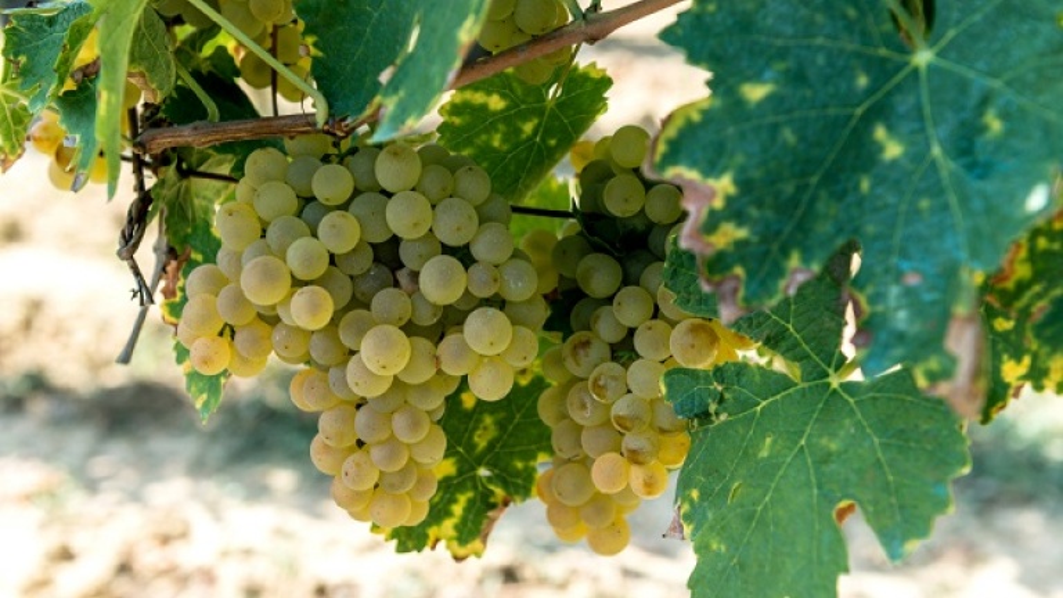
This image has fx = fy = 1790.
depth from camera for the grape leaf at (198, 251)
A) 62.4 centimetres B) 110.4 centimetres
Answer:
A) 62.4 centimetres
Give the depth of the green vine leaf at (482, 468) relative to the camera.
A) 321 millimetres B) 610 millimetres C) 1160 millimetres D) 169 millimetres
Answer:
B) 610 millimetres
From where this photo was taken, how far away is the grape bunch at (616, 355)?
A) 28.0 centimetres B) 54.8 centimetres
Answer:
B) 54.8 centimetres
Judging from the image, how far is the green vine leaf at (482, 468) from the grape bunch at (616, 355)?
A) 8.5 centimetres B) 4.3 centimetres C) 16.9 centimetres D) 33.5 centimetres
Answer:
A) 8.5 centimetres
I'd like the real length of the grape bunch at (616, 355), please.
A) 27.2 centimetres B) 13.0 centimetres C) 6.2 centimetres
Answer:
B) 13.0 centimetres
